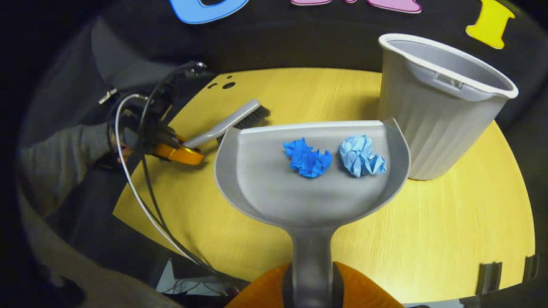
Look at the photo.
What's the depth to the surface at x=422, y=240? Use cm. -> 22.7 centimeters
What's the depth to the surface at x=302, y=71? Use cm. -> 65.8 centimeters
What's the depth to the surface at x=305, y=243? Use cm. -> 11.3 centimeters
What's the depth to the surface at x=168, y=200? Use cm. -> 40.4 centimeters
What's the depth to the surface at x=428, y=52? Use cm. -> 24.0 centimeters
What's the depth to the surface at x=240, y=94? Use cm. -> 63.0 centimeters
